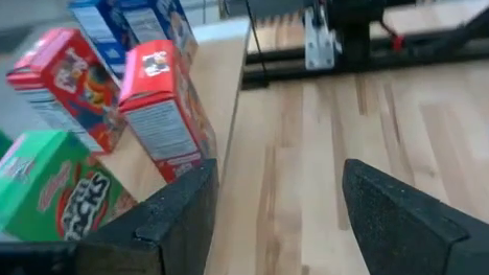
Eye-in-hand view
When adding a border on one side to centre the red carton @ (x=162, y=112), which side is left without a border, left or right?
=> right
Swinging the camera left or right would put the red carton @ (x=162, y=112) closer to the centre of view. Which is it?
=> left
